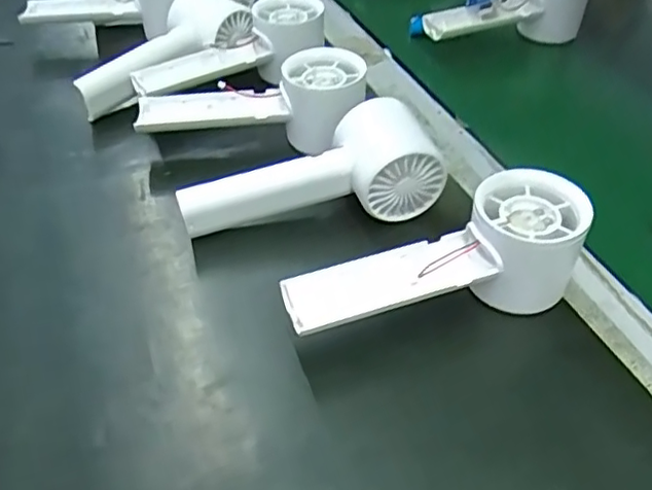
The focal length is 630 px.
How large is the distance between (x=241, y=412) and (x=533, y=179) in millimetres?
192

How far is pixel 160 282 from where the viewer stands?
356mm

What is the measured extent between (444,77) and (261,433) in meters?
0.423

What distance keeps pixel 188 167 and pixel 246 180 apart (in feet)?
0.296

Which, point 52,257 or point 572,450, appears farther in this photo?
point 52,257

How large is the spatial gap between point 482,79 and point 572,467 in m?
0.425

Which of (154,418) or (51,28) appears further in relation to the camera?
(51,28)

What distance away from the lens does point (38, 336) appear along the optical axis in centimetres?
33.9

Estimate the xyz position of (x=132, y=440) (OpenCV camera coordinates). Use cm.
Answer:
(-8.8, 8.8, 28.6)

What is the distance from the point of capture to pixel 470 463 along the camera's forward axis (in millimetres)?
282

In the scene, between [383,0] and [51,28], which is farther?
[383,0]

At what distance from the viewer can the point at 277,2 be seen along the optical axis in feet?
1.685

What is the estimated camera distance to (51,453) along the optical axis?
0.281 m

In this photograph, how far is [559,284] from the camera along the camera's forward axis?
13.21 inches

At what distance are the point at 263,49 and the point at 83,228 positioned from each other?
202 mm

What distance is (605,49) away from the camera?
0.613m

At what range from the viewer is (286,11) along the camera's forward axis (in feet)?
1.679

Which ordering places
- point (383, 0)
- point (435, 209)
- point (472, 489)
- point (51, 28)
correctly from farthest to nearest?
point (383, 0) > point (51, 28) > point (435, 209) > point (472, 489)

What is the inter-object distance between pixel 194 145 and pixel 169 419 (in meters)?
0.218

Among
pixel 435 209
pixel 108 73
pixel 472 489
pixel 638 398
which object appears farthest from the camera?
pixel 108 73

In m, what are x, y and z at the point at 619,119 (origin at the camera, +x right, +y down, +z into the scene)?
(0.299, -0.127, 0.644)

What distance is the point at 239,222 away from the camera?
38.4 cm

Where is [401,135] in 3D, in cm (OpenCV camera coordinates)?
(4.9, -7.1, 41.1)
